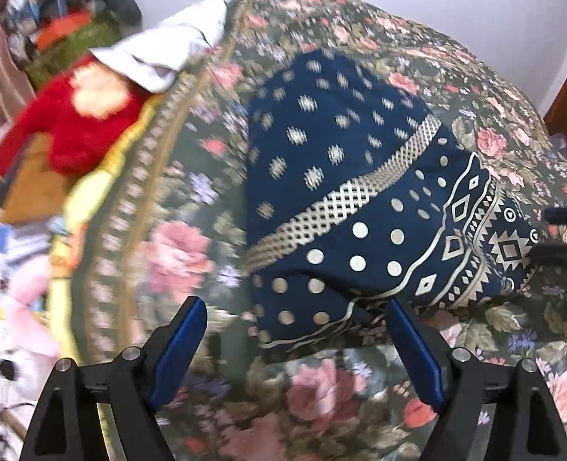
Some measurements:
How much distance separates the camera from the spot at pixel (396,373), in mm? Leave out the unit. 171
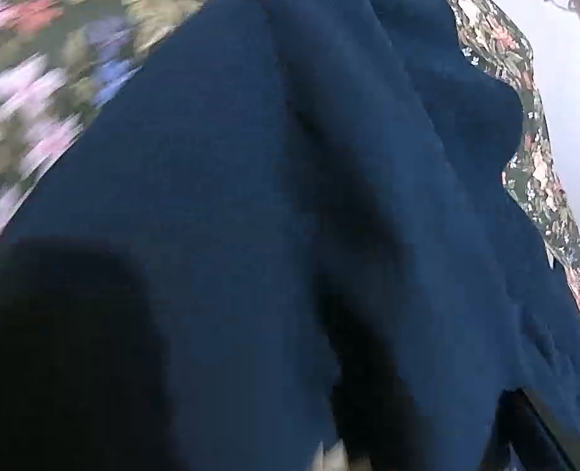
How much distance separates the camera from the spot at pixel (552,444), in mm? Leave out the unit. 66
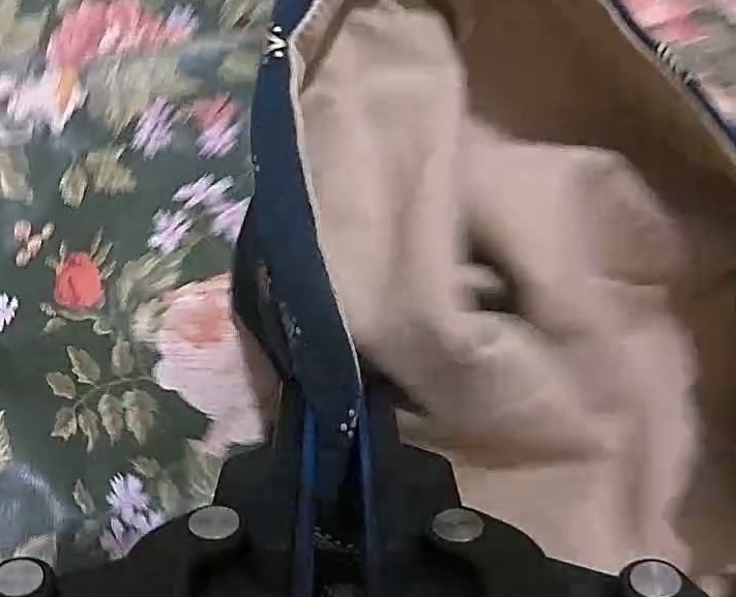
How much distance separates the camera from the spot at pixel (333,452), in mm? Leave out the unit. 110
